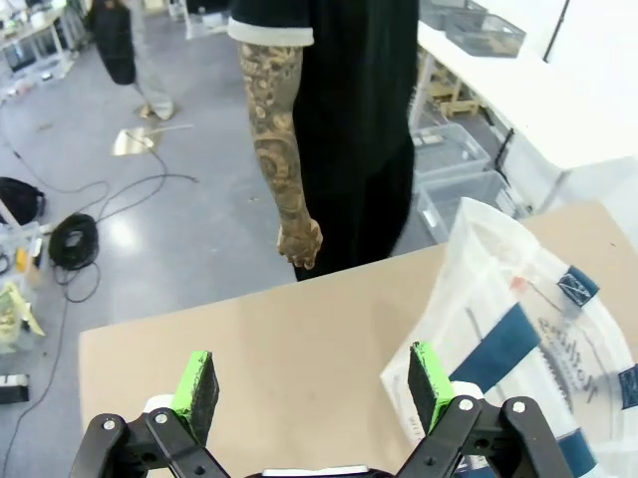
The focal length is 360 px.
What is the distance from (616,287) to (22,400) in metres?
2.44

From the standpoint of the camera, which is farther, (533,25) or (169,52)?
(169,52)

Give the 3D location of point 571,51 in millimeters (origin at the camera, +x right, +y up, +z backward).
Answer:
(1146, 874, -1188)

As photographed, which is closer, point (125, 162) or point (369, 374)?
point (369, 374)

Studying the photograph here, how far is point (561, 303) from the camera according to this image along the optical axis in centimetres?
30.2

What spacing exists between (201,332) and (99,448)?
1.650ft

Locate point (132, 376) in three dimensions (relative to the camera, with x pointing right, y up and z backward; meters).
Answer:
(-0.299, -0.213, -0.502)

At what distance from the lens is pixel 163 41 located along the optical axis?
142.76 inches

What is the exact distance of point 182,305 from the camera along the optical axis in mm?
1658

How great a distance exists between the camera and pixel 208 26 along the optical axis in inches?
146.51

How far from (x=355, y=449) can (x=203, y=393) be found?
0.42m

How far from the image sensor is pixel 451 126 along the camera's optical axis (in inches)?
85.07

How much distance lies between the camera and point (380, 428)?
0.47m

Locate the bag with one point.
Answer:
(518, 330)

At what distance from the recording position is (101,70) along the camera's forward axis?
3325 millimetres

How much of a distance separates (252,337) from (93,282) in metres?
1.65

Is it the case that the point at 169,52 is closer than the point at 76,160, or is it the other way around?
the point at 76,160

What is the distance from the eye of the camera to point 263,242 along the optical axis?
186.6 cm
